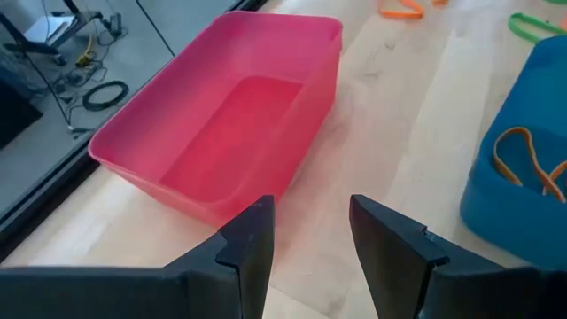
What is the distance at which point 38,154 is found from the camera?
1.633 metres

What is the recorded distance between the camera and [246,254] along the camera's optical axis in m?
0.065

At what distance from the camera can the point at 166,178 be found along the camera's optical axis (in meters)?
0.250

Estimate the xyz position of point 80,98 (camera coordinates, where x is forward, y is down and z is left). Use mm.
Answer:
(1895, -423, 1373)

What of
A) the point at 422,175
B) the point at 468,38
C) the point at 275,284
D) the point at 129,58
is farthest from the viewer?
the point at 129,58

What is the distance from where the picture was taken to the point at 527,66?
0.559 feet

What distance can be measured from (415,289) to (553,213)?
107mm

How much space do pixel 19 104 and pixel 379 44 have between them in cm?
228.2

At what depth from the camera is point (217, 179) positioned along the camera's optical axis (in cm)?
24.1

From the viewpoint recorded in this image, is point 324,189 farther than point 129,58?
No

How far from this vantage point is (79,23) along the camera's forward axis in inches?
90.84

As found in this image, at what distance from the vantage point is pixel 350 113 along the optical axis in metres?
0.259

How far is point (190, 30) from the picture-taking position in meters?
2.182

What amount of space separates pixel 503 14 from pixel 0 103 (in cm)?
236.8

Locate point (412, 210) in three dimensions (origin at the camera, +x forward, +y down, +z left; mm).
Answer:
(197, 33, -87)

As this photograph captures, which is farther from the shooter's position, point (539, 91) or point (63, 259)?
point (63, 259)

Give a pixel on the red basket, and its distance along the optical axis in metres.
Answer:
(221, 124), 0.279 metres

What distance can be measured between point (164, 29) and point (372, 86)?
2.462 m
